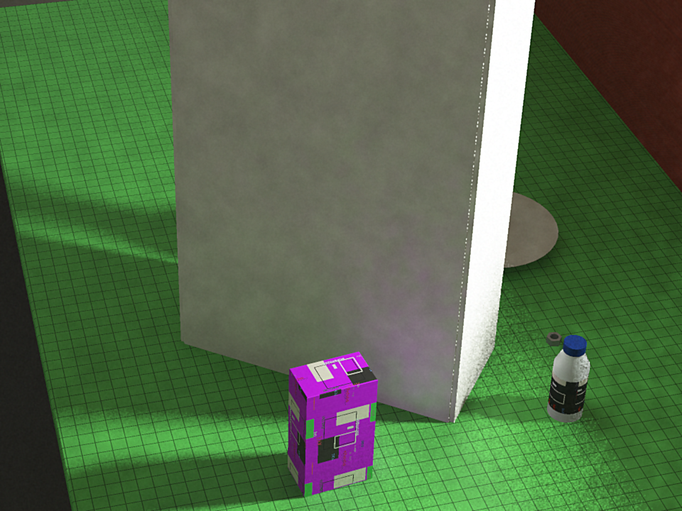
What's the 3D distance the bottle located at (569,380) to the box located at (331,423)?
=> 0.3m
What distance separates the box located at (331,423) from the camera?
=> 1.9m
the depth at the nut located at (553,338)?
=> 2.2m
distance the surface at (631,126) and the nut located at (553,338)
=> 0.6m
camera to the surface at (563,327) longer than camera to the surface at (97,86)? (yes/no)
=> no
